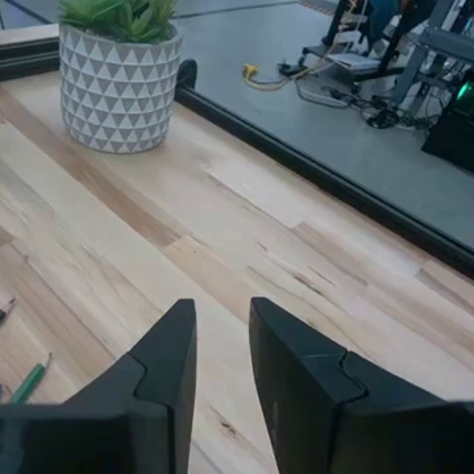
Of the two sideways gaps around the potted plant, is the gap to the left border the smaller one? Yes
Counting everything to the gripper's right as seen by the camera, is the potted plant one of the things counted? No
